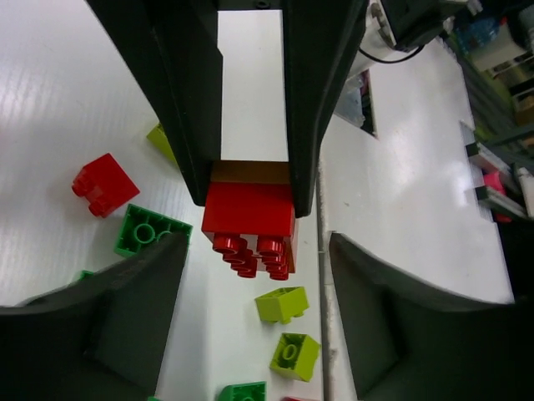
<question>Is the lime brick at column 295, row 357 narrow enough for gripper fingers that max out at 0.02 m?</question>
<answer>No.</answer>
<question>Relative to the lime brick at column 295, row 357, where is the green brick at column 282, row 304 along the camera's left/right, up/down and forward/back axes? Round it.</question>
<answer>0.01 m to the left, 0.04 m up and 0.00 m back.</answer>
